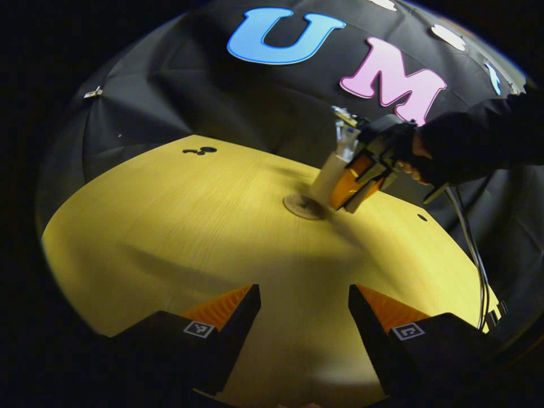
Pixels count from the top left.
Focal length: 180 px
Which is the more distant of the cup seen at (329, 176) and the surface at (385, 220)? The surface at (385, 220).
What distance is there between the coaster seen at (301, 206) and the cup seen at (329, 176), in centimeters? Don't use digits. Nine centimetres.
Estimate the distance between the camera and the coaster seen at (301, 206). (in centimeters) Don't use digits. Thirty-six centimetres.
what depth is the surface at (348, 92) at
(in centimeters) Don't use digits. Forty-two centimetres.
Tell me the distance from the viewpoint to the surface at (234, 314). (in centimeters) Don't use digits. Nine centimetres.
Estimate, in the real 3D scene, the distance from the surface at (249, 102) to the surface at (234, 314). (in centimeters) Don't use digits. Fifty-nine centimetres.
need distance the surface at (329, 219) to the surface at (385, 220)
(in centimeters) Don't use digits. Twenty centimetres.
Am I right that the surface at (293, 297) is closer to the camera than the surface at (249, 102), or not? Yes.
